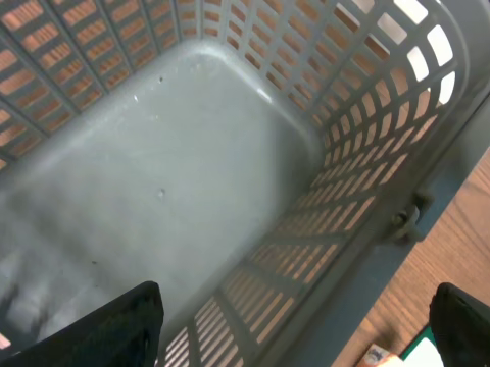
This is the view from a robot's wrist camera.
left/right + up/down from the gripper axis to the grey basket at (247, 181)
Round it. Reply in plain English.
It's 6 centimetres left and 10 centimetres down.

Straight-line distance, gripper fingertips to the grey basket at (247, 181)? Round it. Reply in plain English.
Looks like 30 centimetres.

